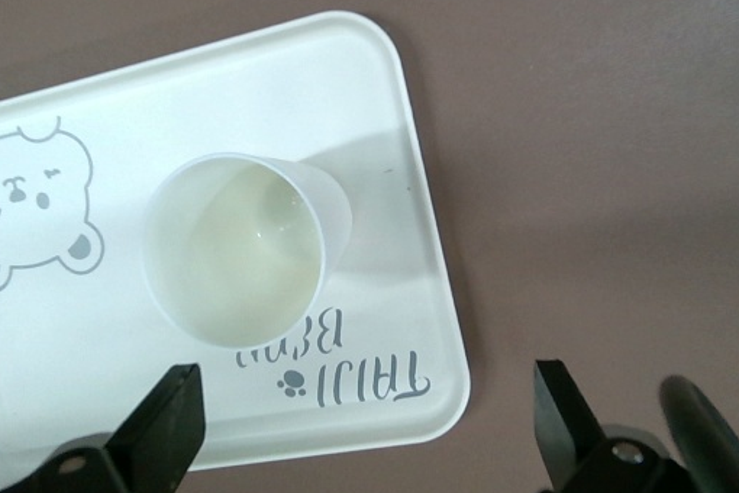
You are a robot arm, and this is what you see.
<question>Please indicate whether the robot's gripper is to the left or right of the cup near column 245, row 232 in the image.</question>
<answer>Right.</answer>
<question>To move the cup near column 245, row 232 onto the spot where the tray near column 55, row 338 is, which way and how far in camera left/right, up/down and forward/back? I need it in m. Round it.</question>
<answer>0.12 meters left, 0.07 meters down, 0.04 meters forward.</answer>
